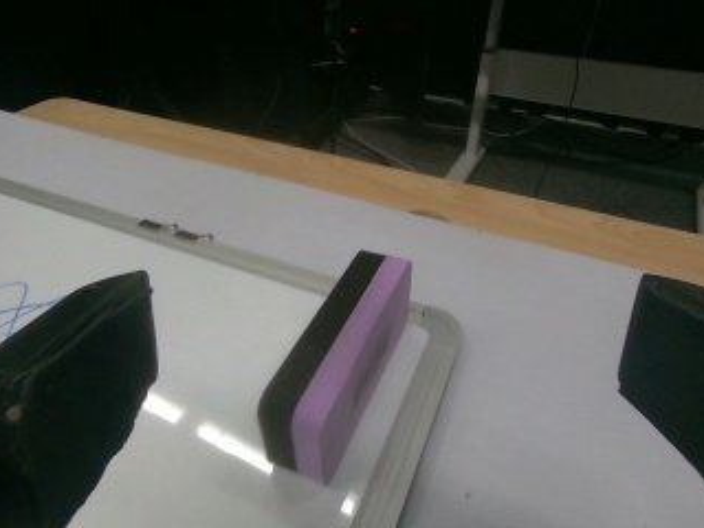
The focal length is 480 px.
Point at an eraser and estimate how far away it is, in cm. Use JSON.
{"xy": [320, 388], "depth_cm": 18.5}
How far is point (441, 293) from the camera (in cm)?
31.3
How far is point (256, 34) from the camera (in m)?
1.47
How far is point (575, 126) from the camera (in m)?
2.00
